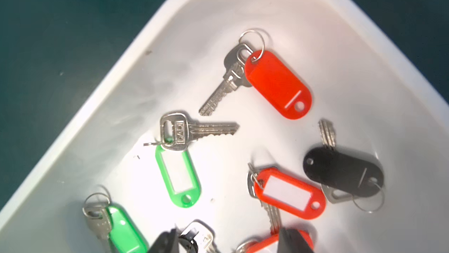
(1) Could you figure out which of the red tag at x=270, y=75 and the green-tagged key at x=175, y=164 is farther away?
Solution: The green-tagged key, I'd say.
